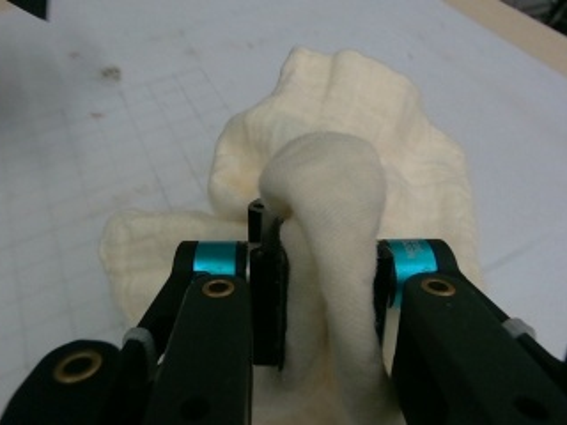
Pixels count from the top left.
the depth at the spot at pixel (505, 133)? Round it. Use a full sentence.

Along the camera's viewing axis, the spot at pixel (505, 133) is 28 cm out.

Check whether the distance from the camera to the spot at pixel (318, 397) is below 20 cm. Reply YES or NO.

YES

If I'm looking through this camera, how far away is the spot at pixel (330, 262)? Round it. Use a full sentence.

Relative to the camera, the spot at pixel (330, 262) sits at a depth of 8 cm.

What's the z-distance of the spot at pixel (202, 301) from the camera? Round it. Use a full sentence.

The spot at pixel (202, 301) appears at a camera distance of 7 cm.

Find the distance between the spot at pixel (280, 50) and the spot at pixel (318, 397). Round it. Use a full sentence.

In the real scene, the spot at pixel (280, 50) and the spot at pixel (318, 397) are separated by 32 cm, point to point.

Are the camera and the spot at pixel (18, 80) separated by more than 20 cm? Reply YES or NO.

YES

